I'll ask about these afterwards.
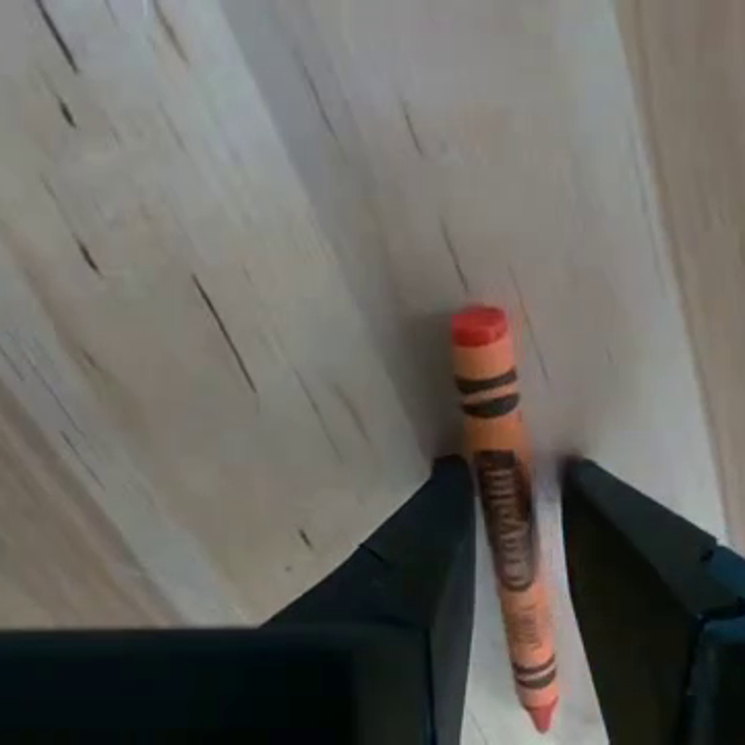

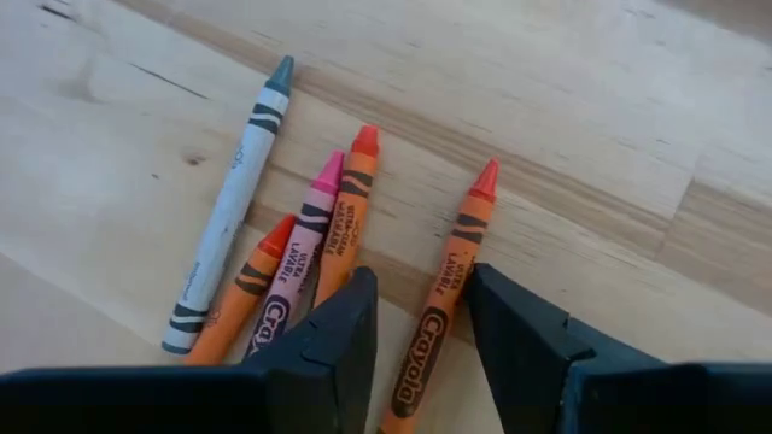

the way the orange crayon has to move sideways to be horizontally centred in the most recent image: right.
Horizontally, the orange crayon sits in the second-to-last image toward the right.
